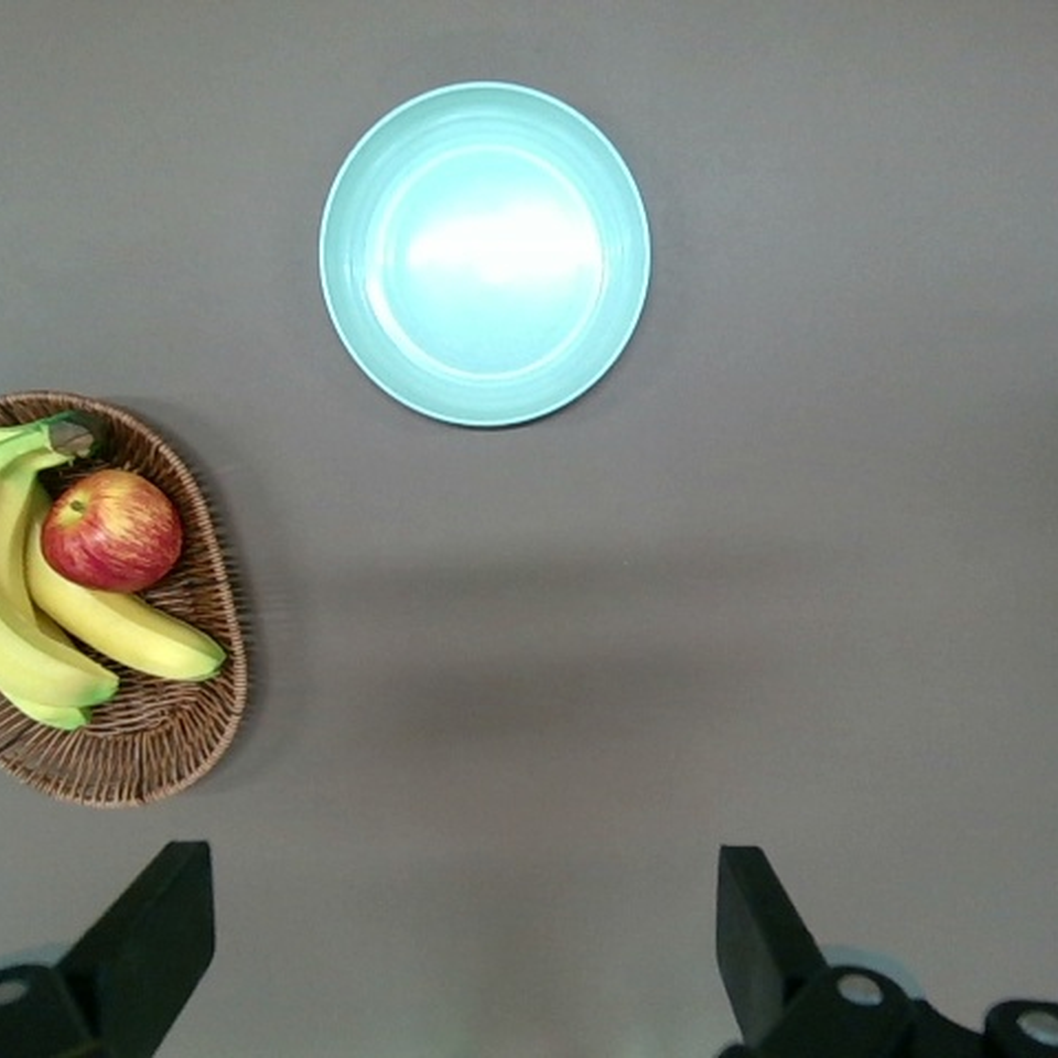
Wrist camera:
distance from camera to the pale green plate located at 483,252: 52cm
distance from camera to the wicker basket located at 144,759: 58cm
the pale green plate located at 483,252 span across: 20cm
